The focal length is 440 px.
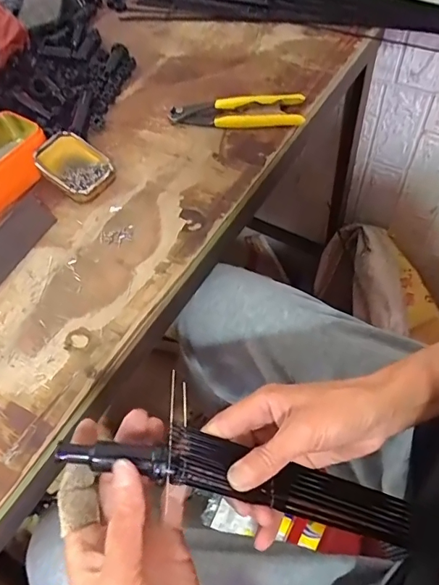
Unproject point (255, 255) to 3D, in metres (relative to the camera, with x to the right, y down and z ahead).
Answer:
(0.095, -0.099, 1.169)

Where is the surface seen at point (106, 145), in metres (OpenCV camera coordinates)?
(-0.139, -0.180, 0.541)

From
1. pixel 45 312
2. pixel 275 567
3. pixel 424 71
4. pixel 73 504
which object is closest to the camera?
pixel 73 504

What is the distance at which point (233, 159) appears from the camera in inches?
19.77

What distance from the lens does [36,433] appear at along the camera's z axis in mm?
369

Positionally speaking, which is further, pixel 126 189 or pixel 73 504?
pixel 126 189

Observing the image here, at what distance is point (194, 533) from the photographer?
39.3cm

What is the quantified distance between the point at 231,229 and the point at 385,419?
89.2cm

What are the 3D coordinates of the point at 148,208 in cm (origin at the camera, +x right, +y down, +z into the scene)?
(-7.9, -9.3, 48.6)

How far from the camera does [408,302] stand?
0.91m

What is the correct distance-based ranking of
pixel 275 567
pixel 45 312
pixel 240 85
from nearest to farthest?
1. pixel 275 567
2. pixel 45 312
3. pixel 240 85

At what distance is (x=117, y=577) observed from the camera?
222 millimetres

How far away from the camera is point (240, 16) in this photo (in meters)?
0.65

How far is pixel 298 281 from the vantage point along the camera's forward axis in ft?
4.03

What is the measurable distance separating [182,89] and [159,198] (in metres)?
0.17

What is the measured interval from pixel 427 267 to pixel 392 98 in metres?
0.38

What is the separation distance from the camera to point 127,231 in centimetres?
47.0

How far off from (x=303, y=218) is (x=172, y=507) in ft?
2.70

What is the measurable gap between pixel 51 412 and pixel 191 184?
275mm

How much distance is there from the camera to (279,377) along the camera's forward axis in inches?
18.13

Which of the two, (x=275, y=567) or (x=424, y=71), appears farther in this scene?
(x=424, y=71)

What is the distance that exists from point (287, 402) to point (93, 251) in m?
0.26

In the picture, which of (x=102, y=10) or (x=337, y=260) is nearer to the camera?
(x=102, y=10)
